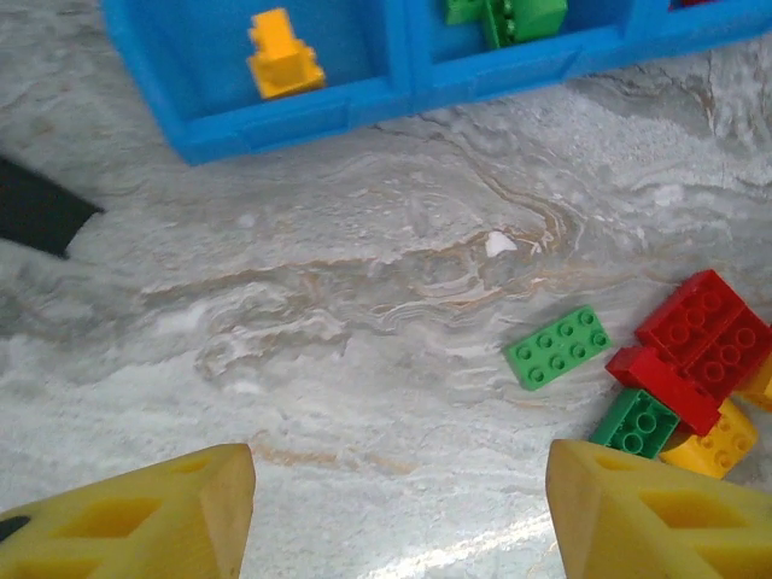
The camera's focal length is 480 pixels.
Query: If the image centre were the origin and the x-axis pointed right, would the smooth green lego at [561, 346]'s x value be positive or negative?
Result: Positive.
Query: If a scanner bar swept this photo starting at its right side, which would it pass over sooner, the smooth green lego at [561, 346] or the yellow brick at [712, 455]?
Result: The yellow brick.
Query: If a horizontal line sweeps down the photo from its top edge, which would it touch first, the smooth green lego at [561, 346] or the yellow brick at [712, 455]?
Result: The smooth green lego.
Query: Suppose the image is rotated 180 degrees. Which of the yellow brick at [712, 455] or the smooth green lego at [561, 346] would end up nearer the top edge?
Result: The yellow brick.
